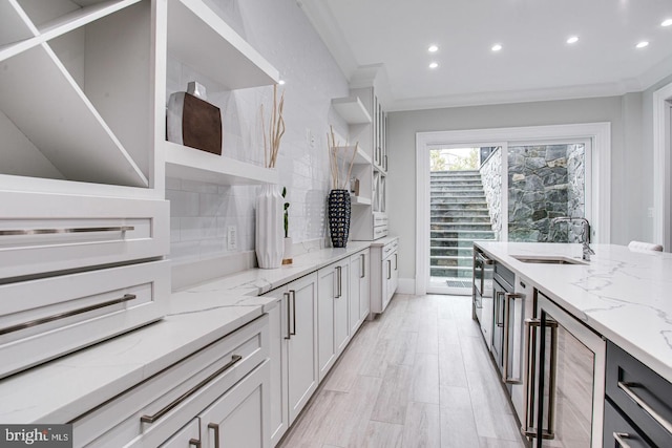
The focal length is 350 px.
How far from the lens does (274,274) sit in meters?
1.69

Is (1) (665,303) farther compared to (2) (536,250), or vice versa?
(2) (536,250)

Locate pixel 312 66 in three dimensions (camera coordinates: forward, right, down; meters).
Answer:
(2.95, -0.20, -1.33)

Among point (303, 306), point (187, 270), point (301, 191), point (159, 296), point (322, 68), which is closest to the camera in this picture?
point (159, 296)

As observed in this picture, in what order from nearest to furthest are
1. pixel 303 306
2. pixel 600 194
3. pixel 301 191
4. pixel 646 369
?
pixel 646 369
pixel 303 306
pixel 301 191
pixel 600 194

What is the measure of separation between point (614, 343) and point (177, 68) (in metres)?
1.74

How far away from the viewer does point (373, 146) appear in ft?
13.7

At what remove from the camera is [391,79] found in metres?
4.38

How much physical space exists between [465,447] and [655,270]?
1.30m

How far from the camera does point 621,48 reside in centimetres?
359

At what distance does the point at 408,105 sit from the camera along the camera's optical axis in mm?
5129

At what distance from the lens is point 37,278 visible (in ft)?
2.18

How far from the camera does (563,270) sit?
177cm

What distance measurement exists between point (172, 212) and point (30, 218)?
0.78 meters

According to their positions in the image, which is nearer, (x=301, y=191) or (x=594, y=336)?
(x=594, y=336)

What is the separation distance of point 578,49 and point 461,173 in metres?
1.96

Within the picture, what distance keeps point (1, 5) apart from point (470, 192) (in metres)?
5.19

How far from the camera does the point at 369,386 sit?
7.48 feet

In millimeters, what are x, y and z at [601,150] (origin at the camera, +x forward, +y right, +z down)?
(4582, 3482, -965)

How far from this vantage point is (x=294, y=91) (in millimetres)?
2576

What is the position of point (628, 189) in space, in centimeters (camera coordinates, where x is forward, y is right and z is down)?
(447, 375, -44)

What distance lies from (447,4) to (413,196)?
274 cm
